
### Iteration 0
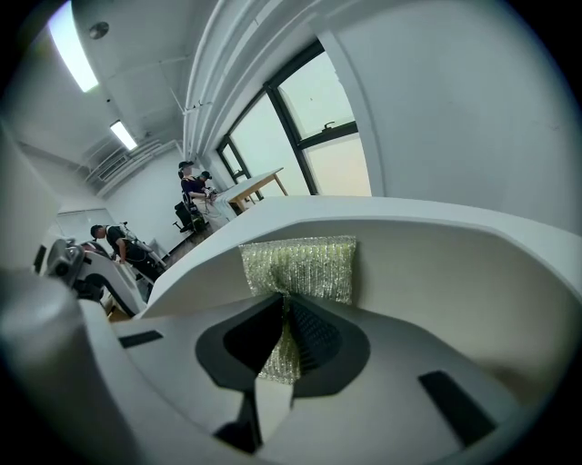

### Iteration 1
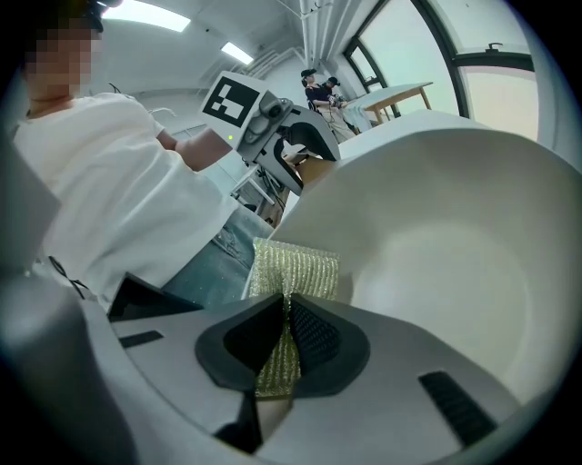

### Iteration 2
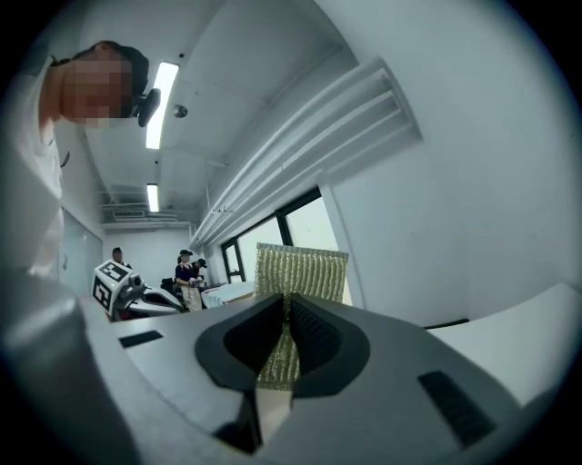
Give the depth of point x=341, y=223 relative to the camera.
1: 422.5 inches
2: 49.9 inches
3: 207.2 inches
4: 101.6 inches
2
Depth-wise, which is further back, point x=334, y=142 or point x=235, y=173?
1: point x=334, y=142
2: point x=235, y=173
2
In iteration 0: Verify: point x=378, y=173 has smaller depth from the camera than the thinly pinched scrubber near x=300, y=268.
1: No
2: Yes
1
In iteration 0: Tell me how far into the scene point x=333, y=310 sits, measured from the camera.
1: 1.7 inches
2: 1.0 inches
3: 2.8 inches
3
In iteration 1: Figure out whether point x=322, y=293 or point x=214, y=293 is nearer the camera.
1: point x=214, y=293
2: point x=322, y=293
2
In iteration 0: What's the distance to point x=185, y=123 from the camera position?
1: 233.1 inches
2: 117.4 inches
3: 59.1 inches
3
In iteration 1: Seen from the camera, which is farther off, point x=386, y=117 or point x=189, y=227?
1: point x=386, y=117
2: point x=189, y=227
1
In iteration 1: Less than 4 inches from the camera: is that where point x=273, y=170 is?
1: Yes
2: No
2
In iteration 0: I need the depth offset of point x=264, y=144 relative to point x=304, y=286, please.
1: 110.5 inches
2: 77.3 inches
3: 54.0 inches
2
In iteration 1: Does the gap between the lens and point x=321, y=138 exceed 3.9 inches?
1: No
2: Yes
2
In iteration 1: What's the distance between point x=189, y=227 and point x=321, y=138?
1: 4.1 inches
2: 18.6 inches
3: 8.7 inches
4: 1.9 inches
3
